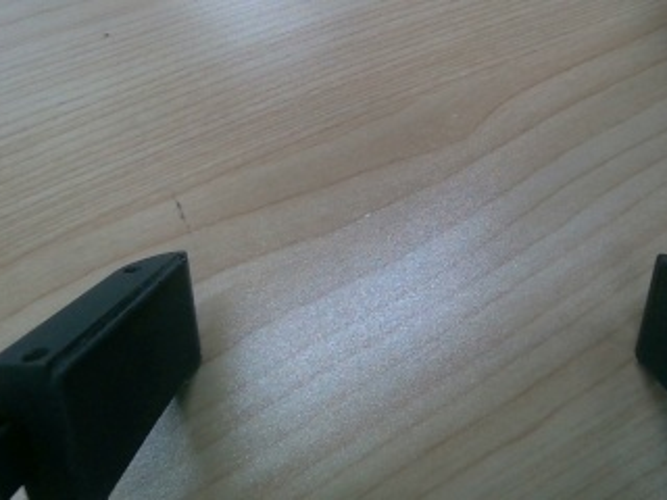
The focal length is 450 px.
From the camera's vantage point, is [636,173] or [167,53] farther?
[167,53]

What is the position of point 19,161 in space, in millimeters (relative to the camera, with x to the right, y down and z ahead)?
(-90, -26, 139)

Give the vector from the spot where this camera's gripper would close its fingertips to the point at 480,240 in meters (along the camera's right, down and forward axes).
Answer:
(0.018, -0.010, 0.002)

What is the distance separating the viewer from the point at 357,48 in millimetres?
147

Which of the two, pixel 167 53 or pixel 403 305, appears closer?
pixel 403 305

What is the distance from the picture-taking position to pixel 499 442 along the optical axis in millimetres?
94

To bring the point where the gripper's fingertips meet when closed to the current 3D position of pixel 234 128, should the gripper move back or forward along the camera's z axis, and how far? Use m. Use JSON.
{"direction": "forward", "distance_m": 0.025}

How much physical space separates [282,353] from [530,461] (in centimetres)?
5.9

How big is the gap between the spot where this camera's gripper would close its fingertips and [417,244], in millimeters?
10

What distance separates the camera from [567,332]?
10.2cm

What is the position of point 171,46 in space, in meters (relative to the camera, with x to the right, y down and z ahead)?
(-0.053, -0.067, 0.154)

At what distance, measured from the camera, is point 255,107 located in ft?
0.459

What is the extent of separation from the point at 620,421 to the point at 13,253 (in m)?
0.154

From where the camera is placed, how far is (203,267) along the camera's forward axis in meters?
0.119

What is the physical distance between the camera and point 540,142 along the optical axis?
0.125 meters

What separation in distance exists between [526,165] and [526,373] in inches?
2.28

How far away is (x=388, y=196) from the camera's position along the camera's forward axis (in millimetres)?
122

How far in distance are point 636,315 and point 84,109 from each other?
165mm

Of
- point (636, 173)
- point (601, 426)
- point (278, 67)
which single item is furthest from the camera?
point (278, 67)

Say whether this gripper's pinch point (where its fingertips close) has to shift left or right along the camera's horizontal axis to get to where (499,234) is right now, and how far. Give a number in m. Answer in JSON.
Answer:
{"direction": "right", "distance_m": 0.023}

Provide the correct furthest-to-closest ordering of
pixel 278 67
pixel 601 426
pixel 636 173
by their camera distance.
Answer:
pixel 278 67 > pixel 636 173 > pixel 601 426

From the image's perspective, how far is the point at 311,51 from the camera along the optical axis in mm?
148

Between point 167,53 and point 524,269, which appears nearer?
point 524,269

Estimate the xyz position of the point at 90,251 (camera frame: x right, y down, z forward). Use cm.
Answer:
(-6.3, 0.0, 12.4)

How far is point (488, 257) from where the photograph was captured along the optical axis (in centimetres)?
11.2
